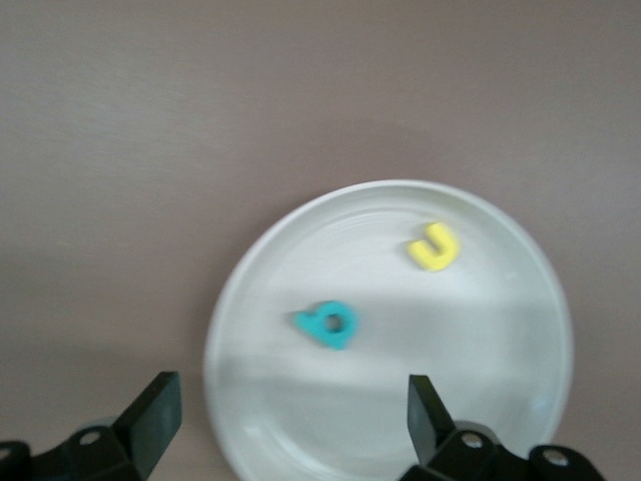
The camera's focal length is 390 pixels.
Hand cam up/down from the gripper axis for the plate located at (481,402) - down
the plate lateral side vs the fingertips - right
